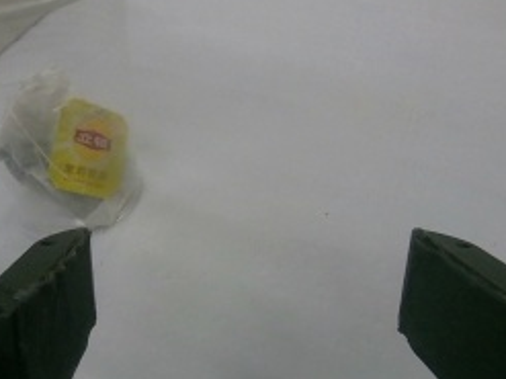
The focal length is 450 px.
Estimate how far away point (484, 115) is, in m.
0.216
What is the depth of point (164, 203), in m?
0.184
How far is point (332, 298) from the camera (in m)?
0.158
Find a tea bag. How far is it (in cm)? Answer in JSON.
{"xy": [82, 150], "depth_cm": 16.2}
